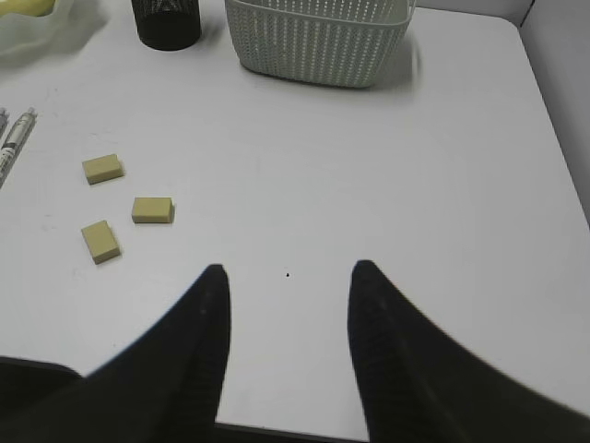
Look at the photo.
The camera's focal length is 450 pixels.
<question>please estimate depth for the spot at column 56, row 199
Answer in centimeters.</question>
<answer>39.9 cm</answer>
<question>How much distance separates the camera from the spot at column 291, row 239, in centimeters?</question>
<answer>39.0 cm</answer>
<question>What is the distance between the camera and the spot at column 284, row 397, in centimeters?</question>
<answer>31.3 cm</answer>
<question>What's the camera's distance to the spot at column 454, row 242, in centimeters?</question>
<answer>40.0 cm</answer>
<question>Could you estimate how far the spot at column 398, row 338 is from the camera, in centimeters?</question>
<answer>8.3 cm</answer>
